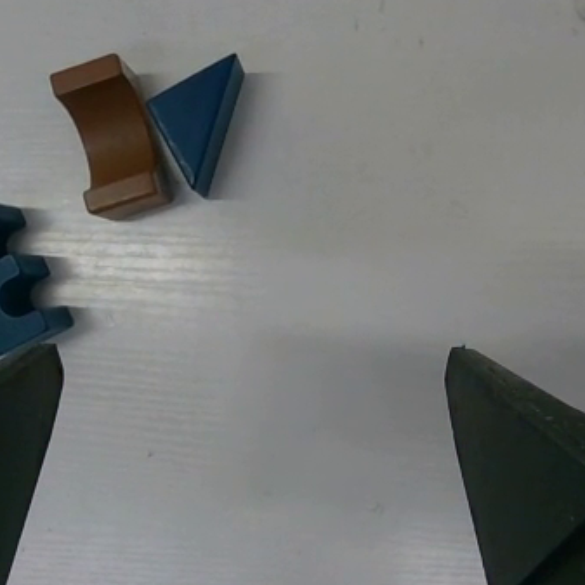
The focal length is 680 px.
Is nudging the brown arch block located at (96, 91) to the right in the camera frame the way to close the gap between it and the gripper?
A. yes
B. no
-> A.
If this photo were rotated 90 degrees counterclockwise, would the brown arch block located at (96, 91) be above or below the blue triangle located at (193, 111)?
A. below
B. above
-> A.
